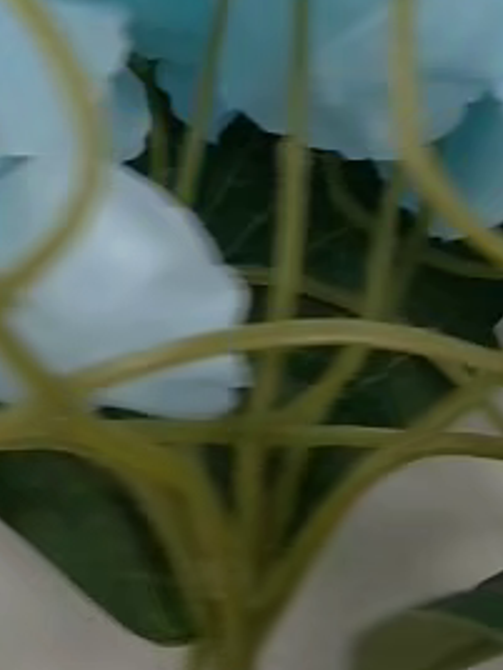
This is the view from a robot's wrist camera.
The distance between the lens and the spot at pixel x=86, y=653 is 13.9 cm.
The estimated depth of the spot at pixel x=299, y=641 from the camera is 13.1 cm.
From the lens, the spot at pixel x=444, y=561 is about 12.8 cm away.
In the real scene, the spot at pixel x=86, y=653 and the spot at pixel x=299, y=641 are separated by 3.0 cm, point to point.
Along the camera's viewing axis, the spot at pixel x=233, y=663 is 12.9 cm out.
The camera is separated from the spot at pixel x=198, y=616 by 12.4 cm.
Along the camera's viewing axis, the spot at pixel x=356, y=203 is 12.0 cm out.
